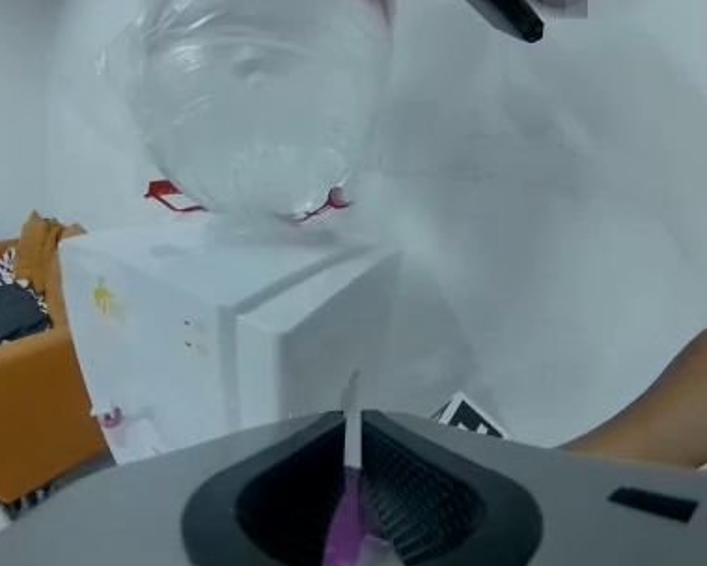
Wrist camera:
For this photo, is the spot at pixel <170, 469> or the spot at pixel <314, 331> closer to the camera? The spot at pixel <170, 469>.
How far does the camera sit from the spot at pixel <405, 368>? Approx. 50.4 cm.
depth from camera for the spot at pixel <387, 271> Approx. 29.6 cm.
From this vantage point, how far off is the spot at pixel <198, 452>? Approx. 7.2 cm.
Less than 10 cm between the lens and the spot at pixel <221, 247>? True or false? False.
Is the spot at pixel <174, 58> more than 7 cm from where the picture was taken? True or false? True.
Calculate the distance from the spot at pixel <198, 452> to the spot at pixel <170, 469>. Approx. 1.1 cm.
